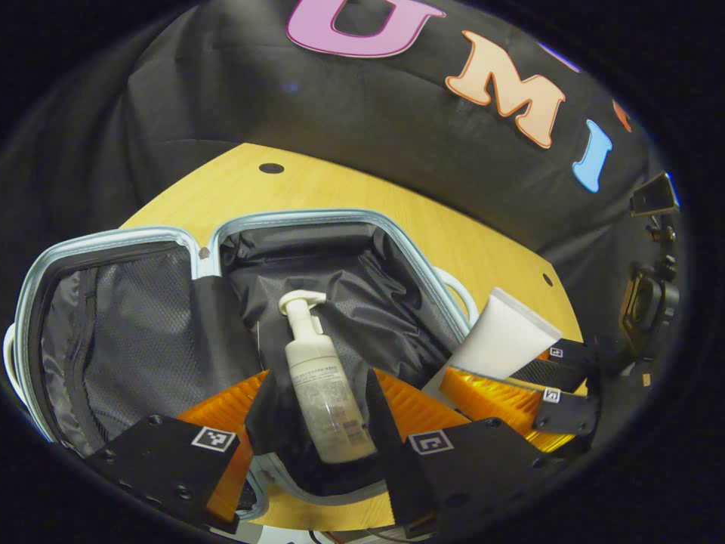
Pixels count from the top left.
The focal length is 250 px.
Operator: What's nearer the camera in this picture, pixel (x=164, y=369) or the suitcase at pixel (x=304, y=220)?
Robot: pixel (x=164, y=369)
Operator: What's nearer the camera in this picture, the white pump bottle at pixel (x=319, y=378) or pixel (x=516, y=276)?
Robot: the white pump bottle at pixel (x=319, y=378)
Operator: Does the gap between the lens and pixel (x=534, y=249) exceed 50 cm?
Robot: yes
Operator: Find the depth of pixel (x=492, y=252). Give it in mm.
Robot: 558 mm
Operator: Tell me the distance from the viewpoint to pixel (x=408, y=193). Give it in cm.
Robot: 59.8 cm
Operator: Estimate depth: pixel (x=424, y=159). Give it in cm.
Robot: 52.5 cm
